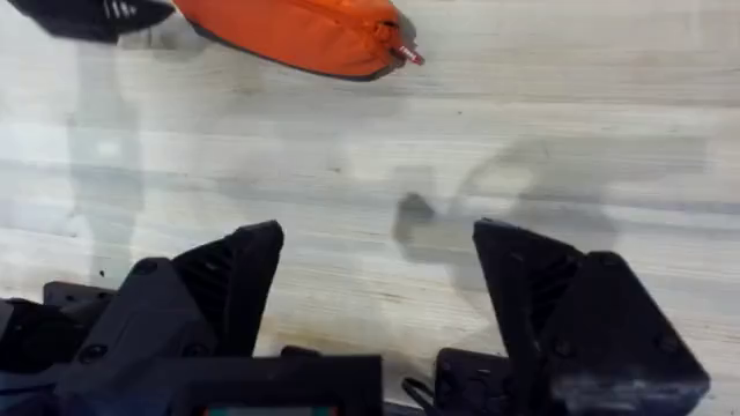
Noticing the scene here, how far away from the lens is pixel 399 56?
0.397 m

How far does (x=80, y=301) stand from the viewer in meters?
0.516

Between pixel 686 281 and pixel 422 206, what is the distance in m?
0.237

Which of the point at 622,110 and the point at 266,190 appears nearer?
the point at 622,110

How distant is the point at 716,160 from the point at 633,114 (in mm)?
75

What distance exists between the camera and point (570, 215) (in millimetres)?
384

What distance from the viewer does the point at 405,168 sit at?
0.418 metres

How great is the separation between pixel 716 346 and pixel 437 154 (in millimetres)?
292

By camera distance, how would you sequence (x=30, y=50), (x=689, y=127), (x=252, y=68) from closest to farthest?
(x=689, y=127)
(x=252, y=68)
(x=30, y=50)

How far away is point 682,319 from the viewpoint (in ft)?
1.207

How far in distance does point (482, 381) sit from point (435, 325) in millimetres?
68

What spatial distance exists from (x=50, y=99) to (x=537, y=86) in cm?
56.4

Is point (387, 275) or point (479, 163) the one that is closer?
point (479, 163)

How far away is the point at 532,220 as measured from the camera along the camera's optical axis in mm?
393

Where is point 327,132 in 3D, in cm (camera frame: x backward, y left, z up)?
(-43.6, 4.9, 7.2)

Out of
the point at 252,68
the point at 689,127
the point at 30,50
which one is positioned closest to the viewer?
the point at 689,127

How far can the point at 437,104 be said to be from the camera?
406mm

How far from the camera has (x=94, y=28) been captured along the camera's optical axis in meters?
0.392

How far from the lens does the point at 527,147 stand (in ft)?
1.275

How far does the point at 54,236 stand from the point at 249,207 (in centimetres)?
27.9

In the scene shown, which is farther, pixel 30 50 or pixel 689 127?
pixel 30 50

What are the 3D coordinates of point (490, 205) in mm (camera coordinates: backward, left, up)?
(-401, -110, -3)

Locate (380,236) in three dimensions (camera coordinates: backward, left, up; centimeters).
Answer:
(-43.0, -0.6, -3.5)
